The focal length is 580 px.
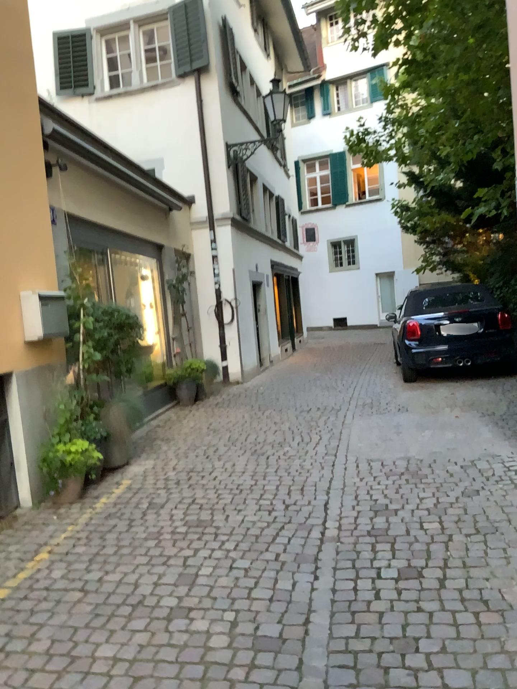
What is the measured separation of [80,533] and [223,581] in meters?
1.23

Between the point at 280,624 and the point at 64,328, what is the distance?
2990mm

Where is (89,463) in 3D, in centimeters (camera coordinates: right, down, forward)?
(-126, 94, 432)

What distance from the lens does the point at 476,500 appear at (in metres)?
3.59

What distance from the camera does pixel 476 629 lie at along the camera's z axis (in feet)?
7.44

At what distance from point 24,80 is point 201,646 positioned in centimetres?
412

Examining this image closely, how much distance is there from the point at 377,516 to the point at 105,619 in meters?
1.71

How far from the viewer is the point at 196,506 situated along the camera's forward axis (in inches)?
157

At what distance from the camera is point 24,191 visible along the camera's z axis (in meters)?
4.33

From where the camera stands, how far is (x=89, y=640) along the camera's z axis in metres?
2.42

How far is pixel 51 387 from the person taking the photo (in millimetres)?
4395

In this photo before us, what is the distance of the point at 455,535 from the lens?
3129 millimetres

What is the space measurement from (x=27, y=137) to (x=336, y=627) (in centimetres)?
395

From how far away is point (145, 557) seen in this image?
3193mm

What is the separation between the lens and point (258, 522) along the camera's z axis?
142 inches

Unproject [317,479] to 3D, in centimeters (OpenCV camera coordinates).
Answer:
(46, 109, 440)

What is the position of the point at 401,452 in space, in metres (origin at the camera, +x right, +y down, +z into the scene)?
(1.22, 0.98, 4.87)
